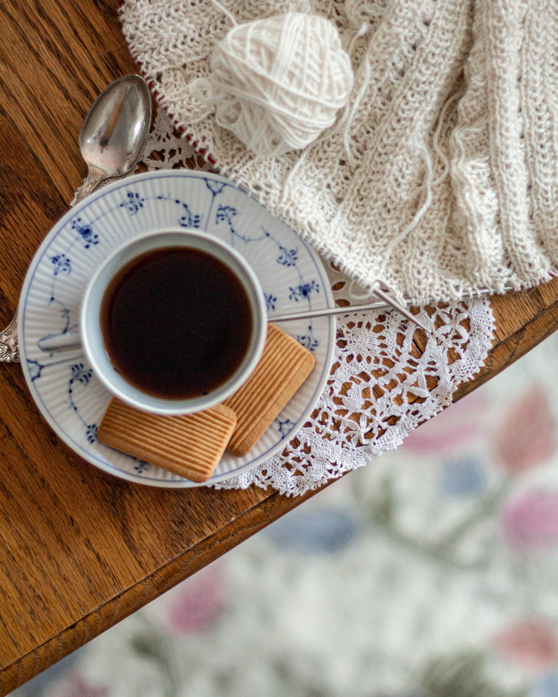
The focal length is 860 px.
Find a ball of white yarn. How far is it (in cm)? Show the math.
Location: (279, 81)
Opposite edges: (228, 128), (335, 29)
Apparent size = √((335 − 228)² + (128 − 29)²) = 146 px
Real size ≈ 6.4 cm
Distance from the camera = focal length × real size / apparent size = 860 × 6.4 / 146 = 37.7 cm
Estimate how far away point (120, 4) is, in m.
0.404
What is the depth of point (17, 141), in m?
0.404
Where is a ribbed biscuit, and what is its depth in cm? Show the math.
Location: (169, 437)
Opposite edges: (98, 428), (225, 444)
Apparent size = √((225 − 98)² + (444 − 428)²) = 128 px
Real size ≈ 5.8 cm
Distance from the camera = focal length × real size / apparent size = 860 × 5.8 / 128 = 39.0 cm
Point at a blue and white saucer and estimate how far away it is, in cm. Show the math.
Location: (121, 225)
Opposite edges: (21, 356), (311, 250)
Apparent size = √((311 − 21)² + (356 − 250)²) = 309 px
Real size ≈ 14.2 cm
Distance from the camera = focal length × real size / apparent size = 860 × 14.2 / 309 = 39.5 cm
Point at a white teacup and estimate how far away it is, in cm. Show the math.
Location: (97, 334)
Opposite edges: (97, 375), (246, 262)
Apparent size = √((246 − 97)² + (375 − 262)²) = 187 px
Real size ≈ 8.2 cm
Distance from the camera = focal length × real size / apparent size = 860 × 8.2 / 187 = 37.7 cm
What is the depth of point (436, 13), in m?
0.395
